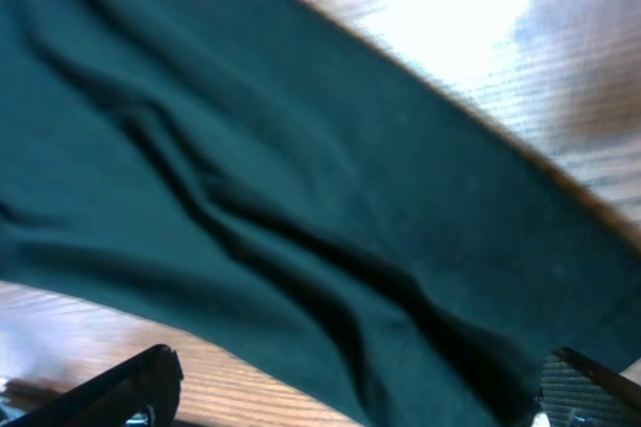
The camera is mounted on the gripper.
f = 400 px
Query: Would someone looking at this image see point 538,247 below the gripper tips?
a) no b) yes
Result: a
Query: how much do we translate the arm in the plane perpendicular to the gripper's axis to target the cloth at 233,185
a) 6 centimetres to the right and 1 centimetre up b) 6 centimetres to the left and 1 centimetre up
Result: b
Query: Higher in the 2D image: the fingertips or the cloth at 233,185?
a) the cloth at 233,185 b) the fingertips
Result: a
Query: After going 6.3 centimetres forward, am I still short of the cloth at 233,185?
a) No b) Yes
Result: b
